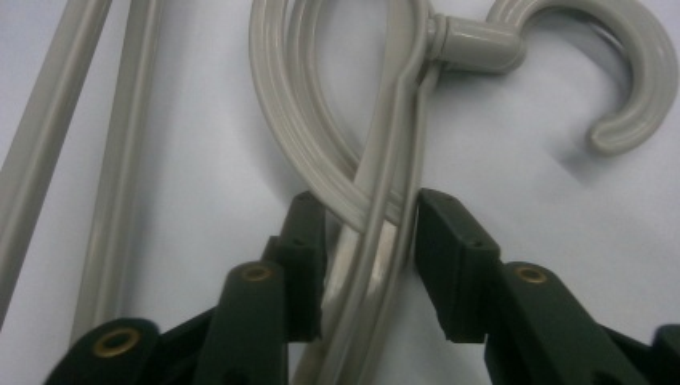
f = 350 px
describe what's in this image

A dark two-fingered gripper is positioned around part of a grey plastic hanger with a curved hook, on a white surface, with more grey plastic bars at the left.

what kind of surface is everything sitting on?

A plain white surface

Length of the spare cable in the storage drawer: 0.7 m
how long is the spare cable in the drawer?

0.7 m

I'd like the distance from the camera to the spot at (525, 220). In inches, please.

4.5 inches

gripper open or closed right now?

It's open, with a gap between the two fingers.

Guess how far the spot at (632, 233) is from the lens. In inches, please.

4.4 inches

quick q: the hook at (650, 74) under 3 inches from the cam? Reply YES or NO.

NO

